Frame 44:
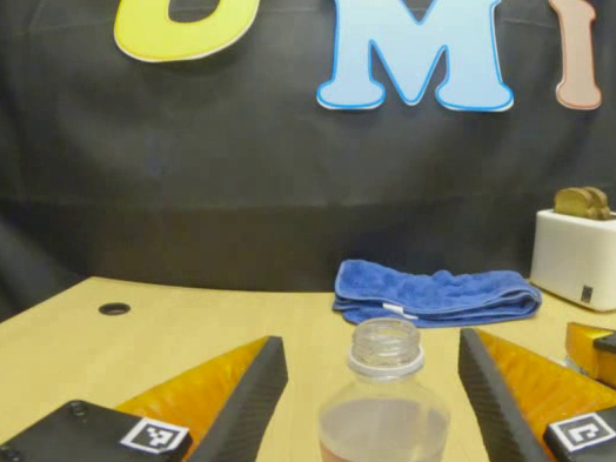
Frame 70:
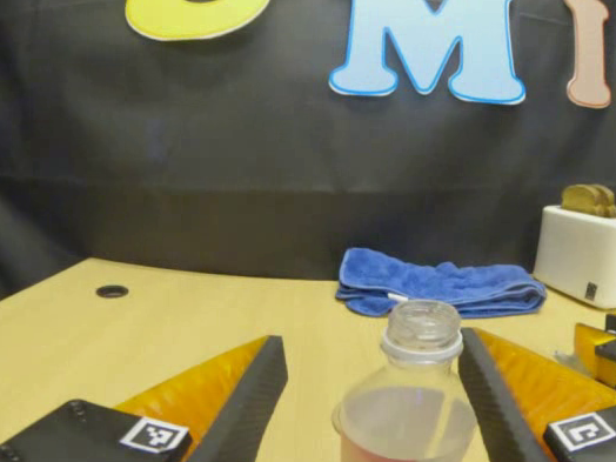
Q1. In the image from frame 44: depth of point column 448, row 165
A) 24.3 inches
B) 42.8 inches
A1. A

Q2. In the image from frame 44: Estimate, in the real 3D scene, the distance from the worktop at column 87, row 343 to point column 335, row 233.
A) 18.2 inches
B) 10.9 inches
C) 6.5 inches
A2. A

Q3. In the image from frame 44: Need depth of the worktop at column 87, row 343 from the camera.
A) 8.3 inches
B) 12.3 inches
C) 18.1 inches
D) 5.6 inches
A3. C

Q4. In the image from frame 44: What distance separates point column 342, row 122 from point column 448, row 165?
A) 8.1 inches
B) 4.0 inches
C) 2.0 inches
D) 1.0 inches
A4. A

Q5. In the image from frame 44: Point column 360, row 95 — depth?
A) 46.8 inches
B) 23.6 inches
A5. B

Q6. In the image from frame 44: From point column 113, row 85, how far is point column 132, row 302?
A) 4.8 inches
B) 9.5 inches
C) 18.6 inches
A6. C

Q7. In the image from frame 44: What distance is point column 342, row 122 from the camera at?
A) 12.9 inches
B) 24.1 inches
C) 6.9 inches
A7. B

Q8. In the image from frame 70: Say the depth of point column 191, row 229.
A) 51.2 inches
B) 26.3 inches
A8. B

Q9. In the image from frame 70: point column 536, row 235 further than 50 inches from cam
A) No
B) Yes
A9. A

